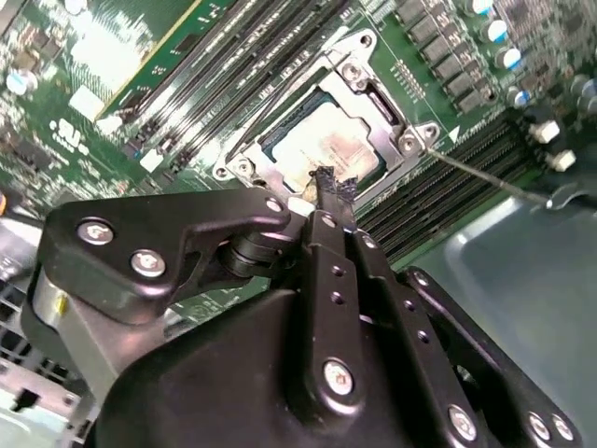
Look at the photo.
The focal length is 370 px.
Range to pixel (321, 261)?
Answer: 9.3 centimetres
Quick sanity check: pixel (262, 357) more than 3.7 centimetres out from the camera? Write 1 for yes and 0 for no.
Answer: 1
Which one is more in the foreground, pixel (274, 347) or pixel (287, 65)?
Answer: Pixel (274, 347)
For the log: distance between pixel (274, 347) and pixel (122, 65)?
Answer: 15.4 centimetres
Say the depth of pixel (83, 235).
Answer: 6.9 centimetres
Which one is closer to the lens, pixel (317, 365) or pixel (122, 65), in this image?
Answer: Pixel (317, 365)
